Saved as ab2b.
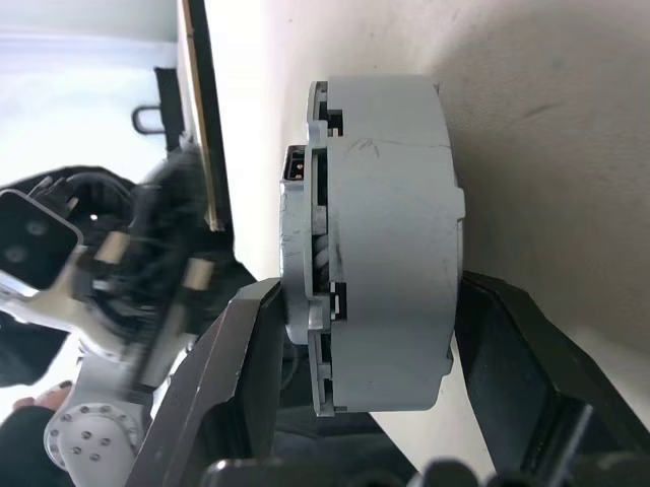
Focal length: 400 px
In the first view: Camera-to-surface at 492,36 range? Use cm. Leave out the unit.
10
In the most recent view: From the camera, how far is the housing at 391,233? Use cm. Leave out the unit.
8
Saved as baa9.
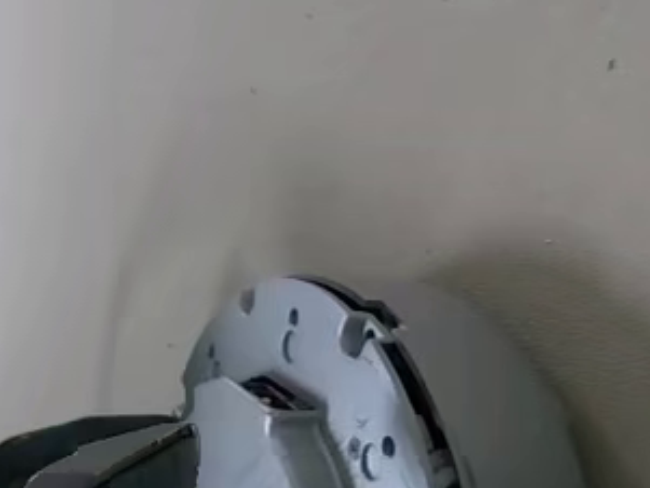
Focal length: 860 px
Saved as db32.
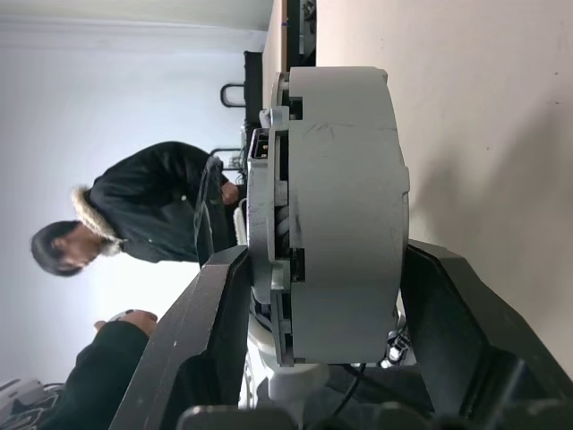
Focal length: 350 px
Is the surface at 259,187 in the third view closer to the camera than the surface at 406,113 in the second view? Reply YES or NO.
YES.
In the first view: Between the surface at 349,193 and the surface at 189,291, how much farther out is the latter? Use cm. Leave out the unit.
10
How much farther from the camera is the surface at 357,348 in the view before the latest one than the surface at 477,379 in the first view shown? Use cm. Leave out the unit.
3
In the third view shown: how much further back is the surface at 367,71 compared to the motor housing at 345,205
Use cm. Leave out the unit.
3
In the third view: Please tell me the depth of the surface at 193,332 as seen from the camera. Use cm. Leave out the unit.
6
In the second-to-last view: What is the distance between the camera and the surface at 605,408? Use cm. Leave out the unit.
12
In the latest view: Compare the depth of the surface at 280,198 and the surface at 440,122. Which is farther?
surface at 440,122
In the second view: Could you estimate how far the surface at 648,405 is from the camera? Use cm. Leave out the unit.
11
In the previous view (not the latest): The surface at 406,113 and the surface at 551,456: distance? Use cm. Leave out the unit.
7
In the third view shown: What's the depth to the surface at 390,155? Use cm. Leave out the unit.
9
